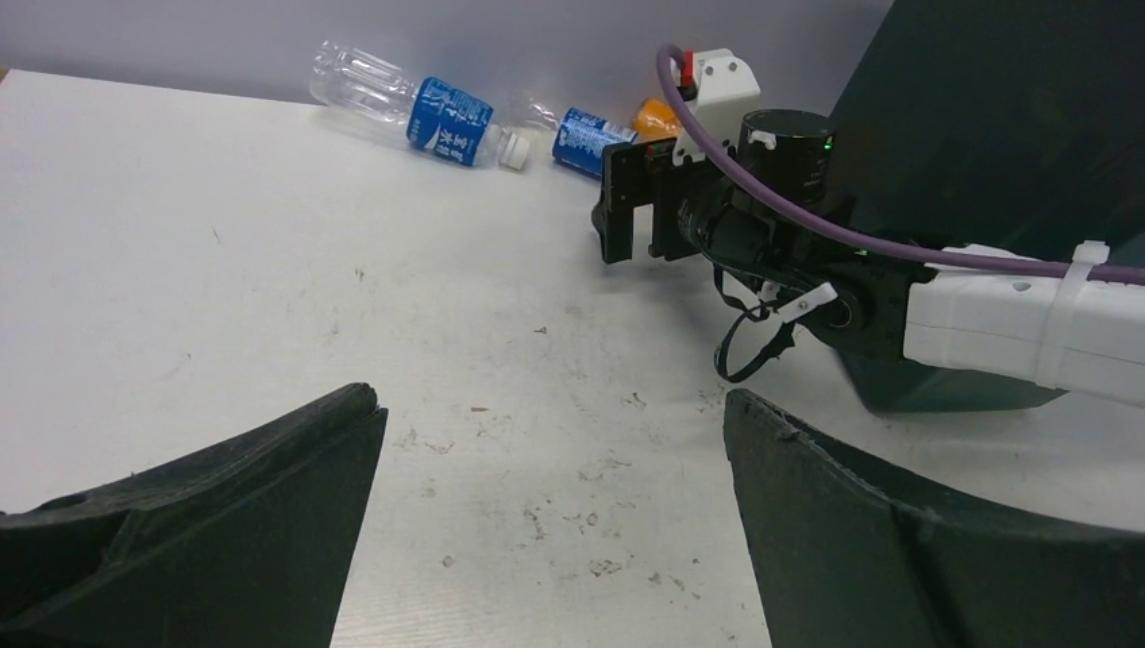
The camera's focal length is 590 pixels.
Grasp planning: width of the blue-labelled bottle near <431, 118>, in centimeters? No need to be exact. 7
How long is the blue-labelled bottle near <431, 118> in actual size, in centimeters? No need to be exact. 21
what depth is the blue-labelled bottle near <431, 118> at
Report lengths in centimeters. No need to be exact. 55
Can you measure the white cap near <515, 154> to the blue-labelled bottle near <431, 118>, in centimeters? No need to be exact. 9
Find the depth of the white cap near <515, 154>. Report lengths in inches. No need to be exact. 23
